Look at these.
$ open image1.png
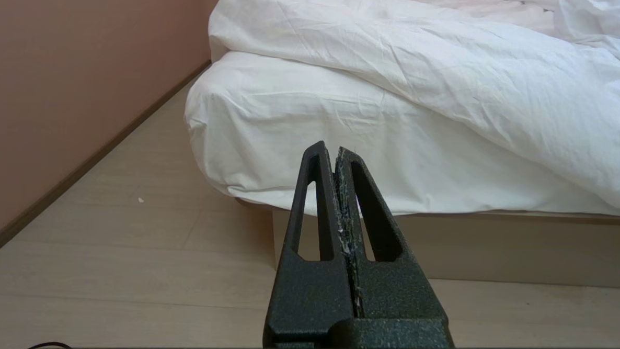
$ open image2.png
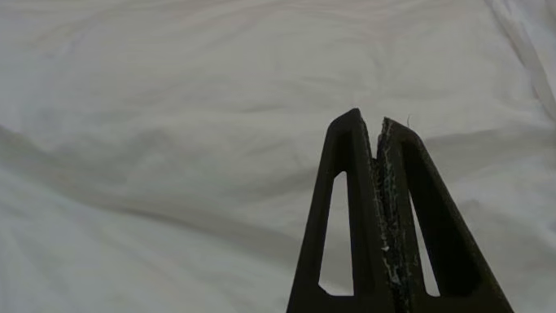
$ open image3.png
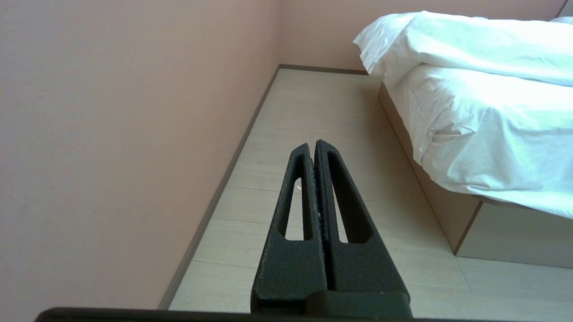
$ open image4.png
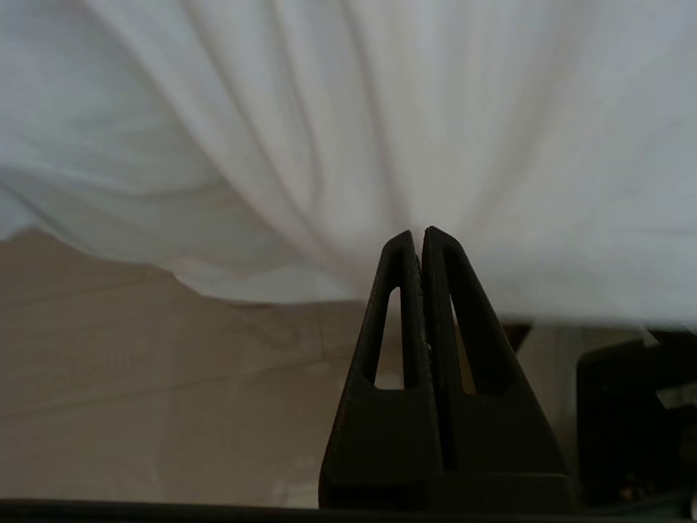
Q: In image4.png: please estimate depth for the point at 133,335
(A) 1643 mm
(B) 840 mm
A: B
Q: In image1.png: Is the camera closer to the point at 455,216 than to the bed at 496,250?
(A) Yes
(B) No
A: A
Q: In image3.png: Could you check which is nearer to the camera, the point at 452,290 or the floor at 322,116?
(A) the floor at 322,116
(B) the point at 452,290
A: B
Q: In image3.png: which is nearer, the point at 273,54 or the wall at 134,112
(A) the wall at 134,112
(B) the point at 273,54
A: A
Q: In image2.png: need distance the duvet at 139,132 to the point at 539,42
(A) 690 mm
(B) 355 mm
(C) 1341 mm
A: B
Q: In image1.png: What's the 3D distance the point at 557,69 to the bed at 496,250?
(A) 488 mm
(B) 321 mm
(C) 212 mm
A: A
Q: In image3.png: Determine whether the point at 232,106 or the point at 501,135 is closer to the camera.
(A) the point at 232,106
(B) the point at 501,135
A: B
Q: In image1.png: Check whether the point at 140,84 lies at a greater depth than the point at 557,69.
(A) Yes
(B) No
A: A
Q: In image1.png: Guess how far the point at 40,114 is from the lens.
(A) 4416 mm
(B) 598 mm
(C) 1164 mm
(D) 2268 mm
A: C
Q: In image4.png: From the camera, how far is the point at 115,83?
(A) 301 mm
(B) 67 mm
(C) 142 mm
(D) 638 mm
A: A
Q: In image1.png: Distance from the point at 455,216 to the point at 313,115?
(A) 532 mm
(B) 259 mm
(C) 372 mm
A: C
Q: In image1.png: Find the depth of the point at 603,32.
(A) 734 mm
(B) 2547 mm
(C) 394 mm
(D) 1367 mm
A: A
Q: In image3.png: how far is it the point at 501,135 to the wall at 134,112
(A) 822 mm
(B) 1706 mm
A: A
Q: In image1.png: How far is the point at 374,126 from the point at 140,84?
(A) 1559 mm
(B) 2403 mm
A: A
